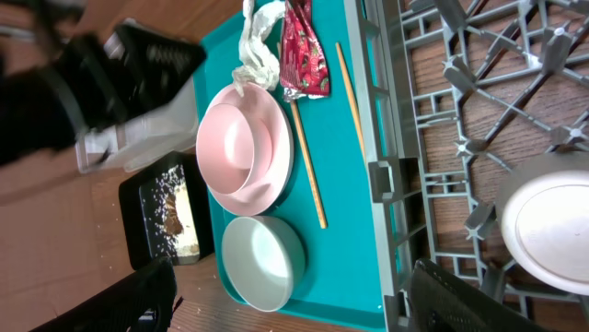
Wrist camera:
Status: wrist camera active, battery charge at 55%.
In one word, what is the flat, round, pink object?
Plate
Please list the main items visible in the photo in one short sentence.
A pink plate, a pink cup, a white cup, two thin wooden sticks, a red wrapper, a teal tray, a black container and a grey rack are visible.
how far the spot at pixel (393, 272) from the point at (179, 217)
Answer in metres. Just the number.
0.44
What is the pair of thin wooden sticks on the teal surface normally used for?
Picking up food
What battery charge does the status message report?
55%
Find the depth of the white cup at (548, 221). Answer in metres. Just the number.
0.14
